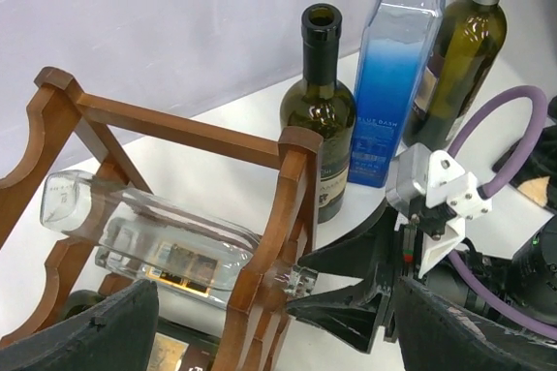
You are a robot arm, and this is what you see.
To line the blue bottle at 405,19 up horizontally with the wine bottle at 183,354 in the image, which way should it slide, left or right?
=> Left.
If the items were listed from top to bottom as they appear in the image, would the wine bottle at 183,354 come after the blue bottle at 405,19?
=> Yes.
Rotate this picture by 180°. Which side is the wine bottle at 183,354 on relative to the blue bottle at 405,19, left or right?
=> Right.
